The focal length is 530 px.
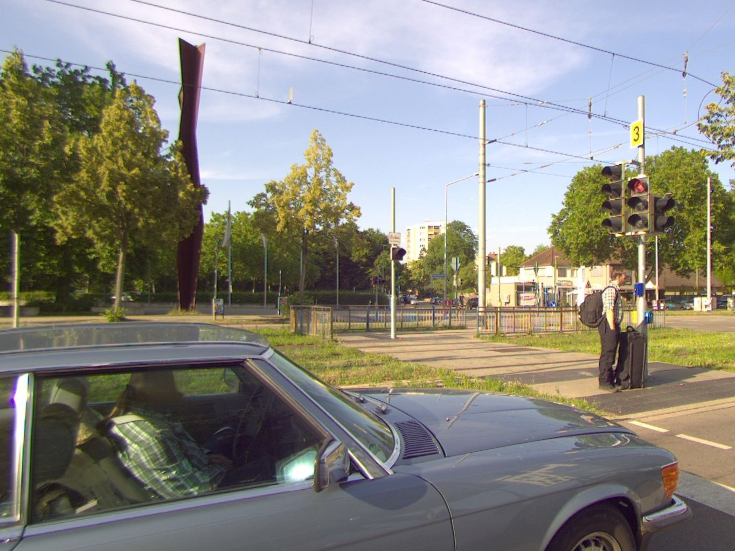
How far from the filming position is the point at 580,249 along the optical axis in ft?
182

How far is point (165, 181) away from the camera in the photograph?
1093 inches

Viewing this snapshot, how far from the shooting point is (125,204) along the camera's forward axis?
28.6 meters

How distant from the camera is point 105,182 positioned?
25.3m

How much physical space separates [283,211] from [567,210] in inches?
1334

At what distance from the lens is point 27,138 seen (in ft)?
44.5

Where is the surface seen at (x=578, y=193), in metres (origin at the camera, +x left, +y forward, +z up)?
(-21.48, 52.15, 8.05)

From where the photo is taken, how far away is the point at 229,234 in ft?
206

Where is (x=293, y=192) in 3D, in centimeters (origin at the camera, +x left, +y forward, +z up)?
(435, 3274, 483)

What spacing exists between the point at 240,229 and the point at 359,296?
1794 centimetres

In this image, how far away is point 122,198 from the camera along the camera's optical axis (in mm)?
25862

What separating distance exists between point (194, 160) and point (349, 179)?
486 inches

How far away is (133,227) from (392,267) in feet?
165

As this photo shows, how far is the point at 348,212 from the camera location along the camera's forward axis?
106 feet

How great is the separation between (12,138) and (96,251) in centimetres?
2184

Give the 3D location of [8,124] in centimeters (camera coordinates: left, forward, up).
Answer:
(792, 1272, 323)

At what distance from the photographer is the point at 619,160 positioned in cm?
824

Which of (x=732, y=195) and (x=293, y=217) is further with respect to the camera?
(x=732, y=195)

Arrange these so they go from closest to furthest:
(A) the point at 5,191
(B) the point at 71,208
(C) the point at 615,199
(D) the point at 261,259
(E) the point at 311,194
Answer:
1. (C) the point at 615,199
2. (A) the point at 5,191
3. (B) the point at 71,208
4. (E) the point at 311,194
5. (D) the point at 261,259

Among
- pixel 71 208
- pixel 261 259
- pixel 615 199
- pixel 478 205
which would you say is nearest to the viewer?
pixel 615 199

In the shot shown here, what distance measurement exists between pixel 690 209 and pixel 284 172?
1598 inches

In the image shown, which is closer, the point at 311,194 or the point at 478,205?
the point at 478,205

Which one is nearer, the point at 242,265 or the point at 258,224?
the point at 258,224
